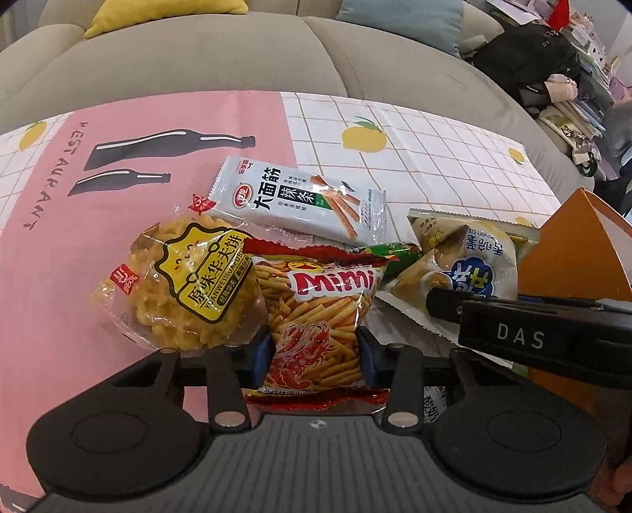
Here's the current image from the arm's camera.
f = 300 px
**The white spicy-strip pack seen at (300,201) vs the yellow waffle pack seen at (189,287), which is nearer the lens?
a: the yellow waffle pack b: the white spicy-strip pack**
a

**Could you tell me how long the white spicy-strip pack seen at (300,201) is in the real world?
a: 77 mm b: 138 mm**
b

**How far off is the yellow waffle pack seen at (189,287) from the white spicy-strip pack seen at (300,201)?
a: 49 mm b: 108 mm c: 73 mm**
b

